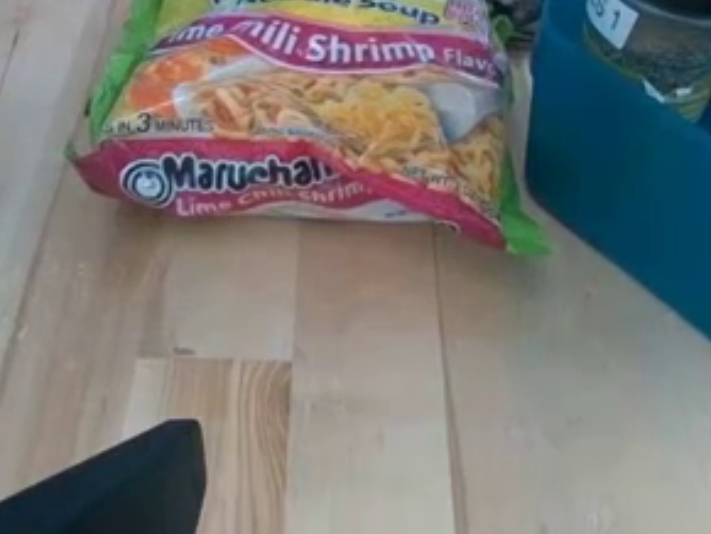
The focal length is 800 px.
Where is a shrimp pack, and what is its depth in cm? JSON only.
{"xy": [305, 101], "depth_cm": 24.2}
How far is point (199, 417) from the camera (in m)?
0.215
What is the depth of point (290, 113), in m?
0.229
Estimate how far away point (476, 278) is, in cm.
25.7
